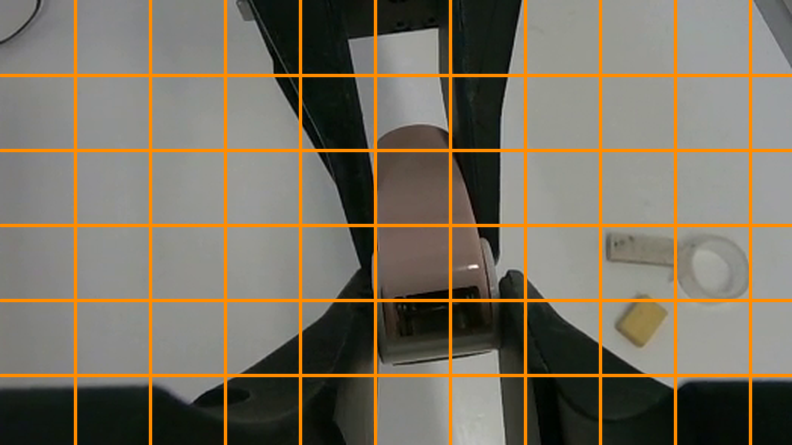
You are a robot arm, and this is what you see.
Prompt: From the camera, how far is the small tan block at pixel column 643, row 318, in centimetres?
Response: 42.7 cm.

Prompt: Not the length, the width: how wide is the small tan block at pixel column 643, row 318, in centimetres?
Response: 2.5 cm.

